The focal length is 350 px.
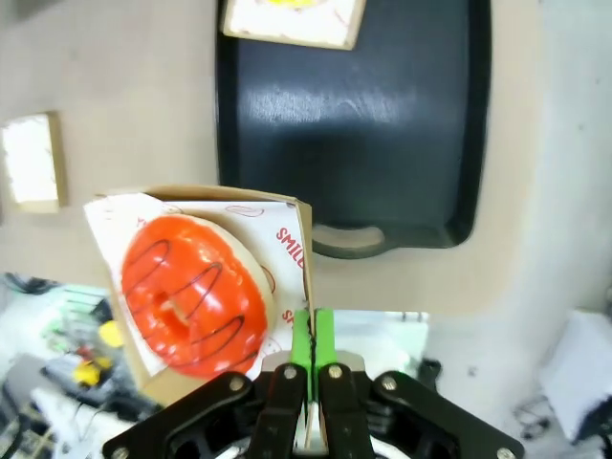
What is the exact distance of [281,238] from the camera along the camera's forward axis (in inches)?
5.81

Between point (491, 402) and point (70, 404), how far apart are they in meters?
2.028

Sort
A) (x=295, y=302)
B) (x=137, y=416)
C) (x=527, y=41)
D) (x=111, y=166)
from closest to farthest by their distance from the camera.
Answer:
(x=295, y=302)
(x=527, y=41)
(x=111, y=166)
(x=137, y=416)

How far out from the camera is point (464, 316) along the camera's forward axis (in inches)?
17.31

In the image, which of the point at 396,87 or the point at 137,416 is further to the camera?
the point at 137,416

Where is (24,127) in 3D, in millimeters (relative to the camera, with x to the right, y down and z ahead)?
(-418, -161, 369)

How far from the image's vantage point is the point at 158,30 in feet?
1.099

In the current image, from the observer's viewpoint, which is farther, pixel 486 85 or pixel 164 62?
pixel 164 62

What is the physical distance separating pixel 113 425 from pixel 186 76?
943mm

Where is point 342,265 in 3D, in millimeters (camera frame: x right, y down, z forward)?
(44, 35, 429)

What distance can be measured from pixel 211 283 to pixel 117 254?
71mm

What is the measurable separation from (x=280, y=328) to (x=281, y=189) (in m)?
0.251

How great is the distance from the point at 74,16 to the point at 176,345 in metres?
0.474

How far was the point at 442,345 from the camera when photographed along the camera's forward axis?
151.8 cm

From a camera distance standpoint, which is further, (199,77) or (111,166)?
(111,166)

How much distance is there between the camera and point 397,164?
1.213 ft

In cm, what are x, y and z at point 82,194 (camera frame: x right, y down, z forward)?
(-32.6, -6.1, 42.7)

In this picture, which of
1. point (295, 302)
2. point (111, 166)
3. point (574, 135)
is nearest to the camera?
point (295, 302)

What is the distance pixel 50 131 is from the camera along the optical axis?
0.374 metres

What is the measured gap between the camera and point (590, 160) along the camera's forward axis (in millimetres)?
1061

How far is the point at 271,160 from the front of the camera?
1.248 feet

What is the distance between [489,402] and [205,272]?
2.078m

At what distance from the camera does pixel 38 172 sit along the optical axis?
41.2 cm
